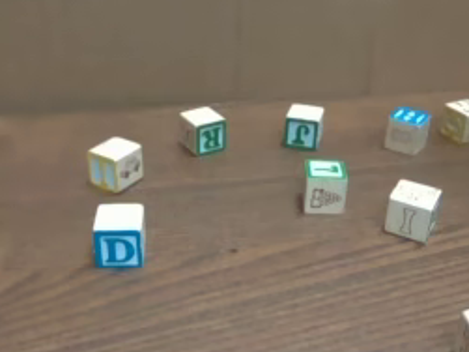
**Question:** If you number the objects in this photo along a horizontal line so that the pale cube at <412, 212> gets a smaller number than the white-and-blue cube at <118, 229>, do you start counting from the right or left?
**Answer:** right

**Question:** Which image direction, right or left, takes a centred tool toward the white-and-blue cube at <118, 229>?
**Answer:** left

